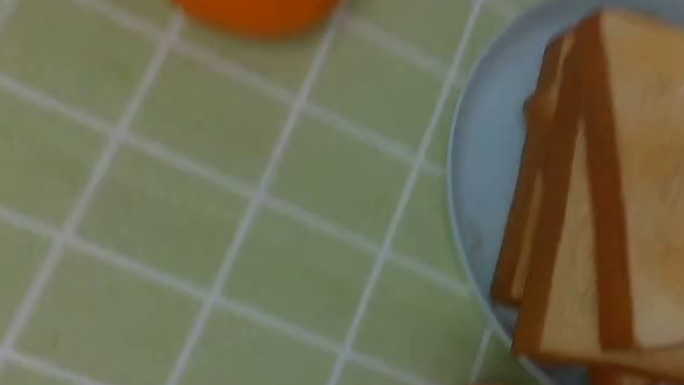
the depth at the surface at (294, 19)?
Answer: 32.0 cm, roughly.
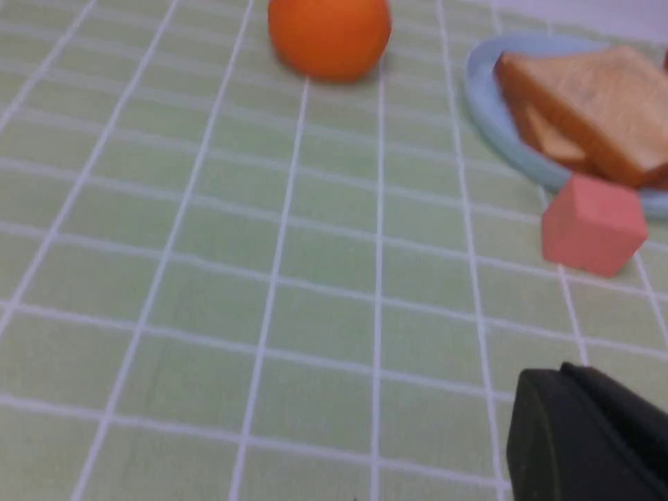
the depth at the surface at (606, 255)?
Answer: 31.2 cm, roughly.
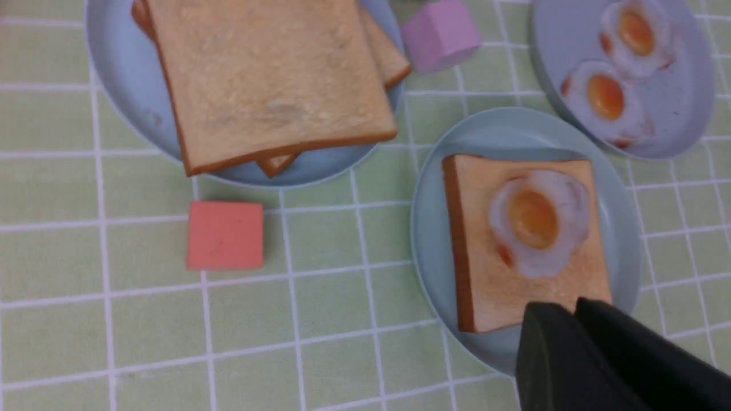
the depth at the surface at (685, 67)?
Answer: 47.4 cm, roughly.
